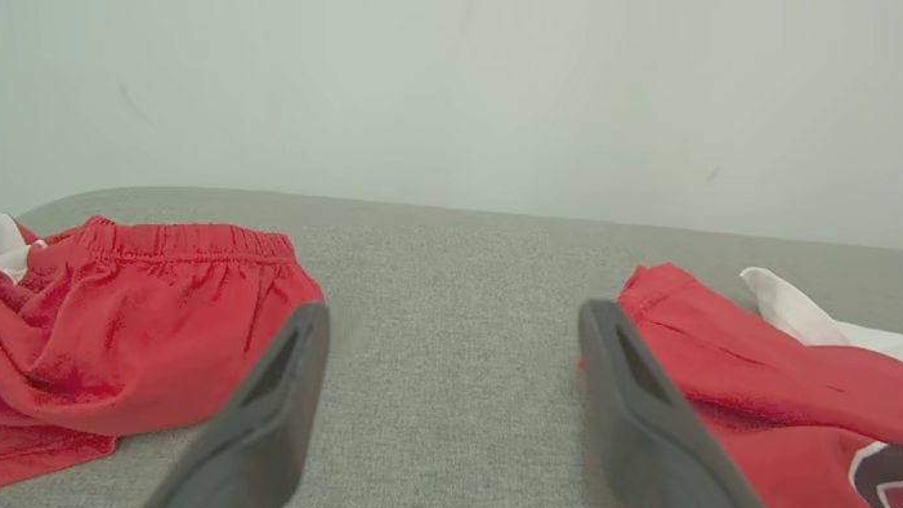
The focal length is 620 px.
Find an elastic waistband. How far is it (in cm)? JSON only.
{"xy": [208, 240], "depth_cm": 27.1}
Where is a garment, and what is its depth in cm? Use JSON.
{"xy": [30, 346], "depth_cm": 23.5}
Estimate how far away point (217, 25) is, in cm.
56.9
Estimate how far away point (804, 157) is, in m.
0.62
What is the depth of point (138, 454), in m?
0.25
